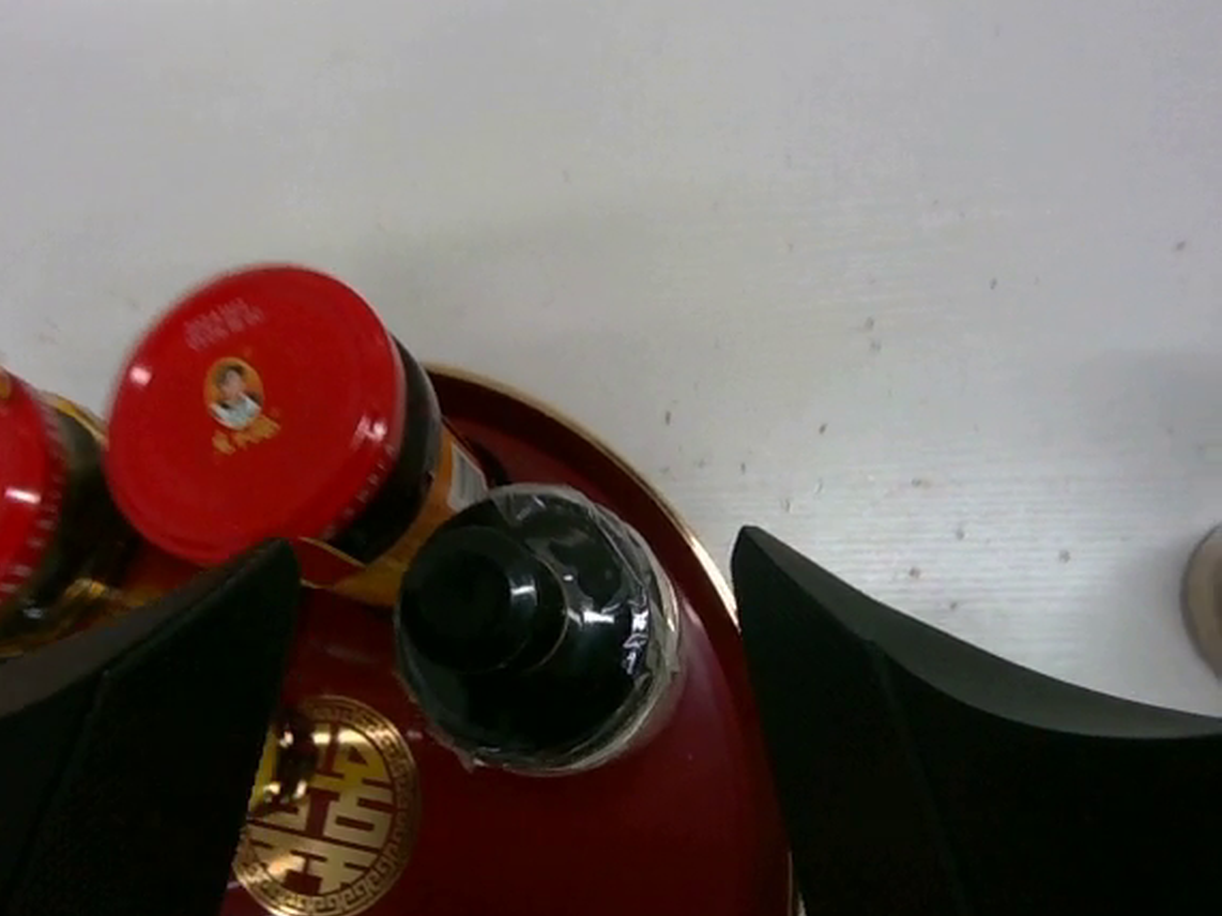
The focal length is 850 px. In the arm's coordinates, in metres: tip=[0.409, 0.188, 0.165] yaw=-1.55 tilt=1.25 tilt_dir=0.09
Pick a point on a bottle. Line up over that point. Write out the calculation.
Bottle: at (540, 658)
Where the gripper would land: (512, 551)
Gap right in the image ~ 0.003 m
Gap up in the image ~ -0.018 m
Image right, in the arm's axes = (cos(yaw), sin(yaw)) = (cos(-1.55), sin(-1.55)) = (0.021, -1.000)
Image up, in the arm's axes = (-sin(yaw), cos(yaw)) = (1.000, 0.021)
Move = gap right * image right + gap up * image up = 0.003 * (0.021, -1.000) + (-0.018) * (1.000, 0.021) = (-0.018, -0.003) m
New position = tip + move = (0.409, 0.188) + (-0.018, -0.003) = (0.391, 0.185) m
Length of the move = sqrt((-0.018)**2 + (-0.003)**2) = 0.018 m
Lined up to begin with (within 0.02 m)? 0.018 < 0.02, so yes
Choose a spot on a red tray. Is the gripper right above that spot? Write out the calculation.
Red tray: at (416, 850)
Where the gripper would land: (512, 551)
Gap right in the image ~ -0.067 m
Gap up in the image ~ -0.061 m
Image right, in the arm's axes = (cos(yaw), sin(yaw)) = (cos(-1.55), sin(-1.55)) = (0.021, -1.000)
Image up, in the arm's axes = (-sin(yaw), cos(yaw)) = (1.000, 0.021)
Move = gap right * image right + gap up * image up = -0.067 * (0.021, -1.000) + (-0.061) * (1.000, 0.021) = (-0.062, 0.066) m
New position = tip + move = (0.409, 0.188) + (-0.062, 0.066) = (0.347, 0.254) m
Length of the move = sqrt((-0.062)**2 + 0.066**2) = 0.091 m
Lined up (within 0.02 m)? 0.091 >= 0.02, so no
